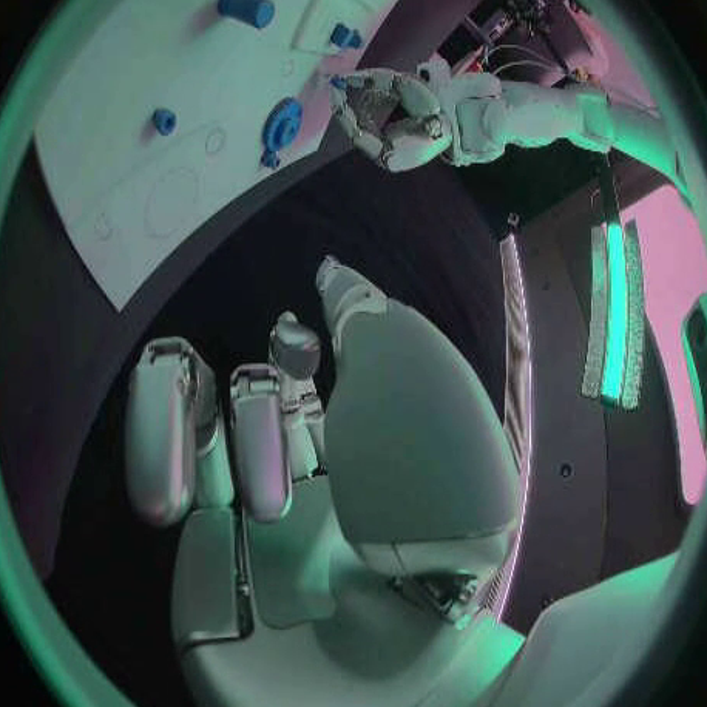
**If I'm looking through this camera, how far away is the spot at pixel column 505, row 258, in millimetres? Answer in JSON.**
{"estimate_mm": 2221}

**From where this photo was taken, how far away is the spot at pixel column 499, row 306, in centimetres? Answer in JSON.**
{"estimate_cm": 184.0}

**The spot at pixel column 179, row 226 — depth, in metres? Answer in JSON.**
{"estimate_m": 0.155}

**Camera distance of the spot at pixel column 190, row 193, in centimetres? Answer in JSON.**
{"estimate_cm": 14.2}

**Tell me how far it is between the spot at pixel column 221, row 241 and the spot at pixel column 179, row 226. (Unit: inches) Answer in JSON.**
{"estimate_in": 4.6}

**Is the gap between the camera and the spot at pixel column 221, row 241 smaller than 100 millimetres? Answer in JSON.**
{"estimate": false}

